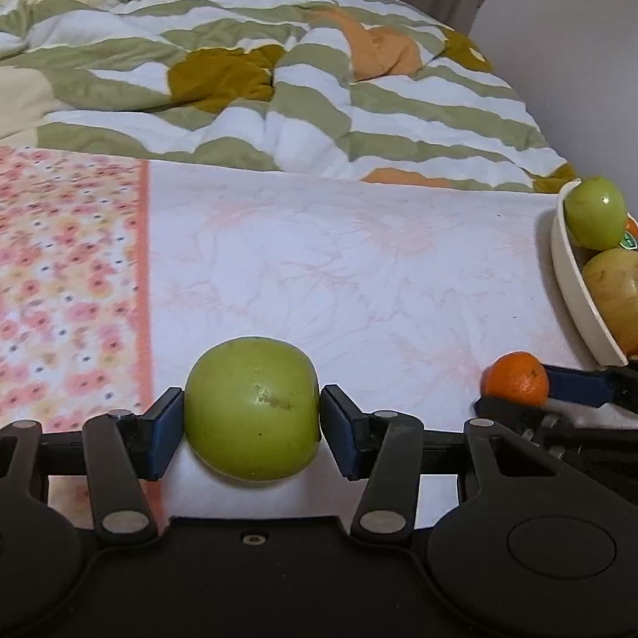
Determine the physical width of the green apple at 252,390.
About 0.043 m.
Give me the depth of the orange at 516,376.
About 0.186 m.
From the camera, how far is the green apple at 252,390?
About 0.129 m.
